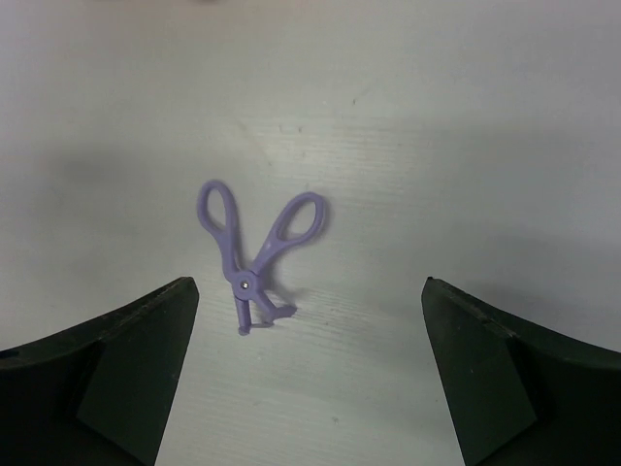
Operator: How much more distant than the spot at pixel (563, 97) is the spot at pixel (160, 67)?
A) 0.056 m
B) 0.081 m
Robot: A
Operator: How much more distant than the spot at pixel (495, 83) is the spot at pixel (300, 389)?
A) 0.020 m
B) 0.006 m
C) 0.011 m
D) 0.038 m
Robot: D
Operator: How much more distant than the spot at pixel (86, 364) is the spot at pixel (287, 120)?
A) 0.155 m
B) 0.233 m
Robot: A
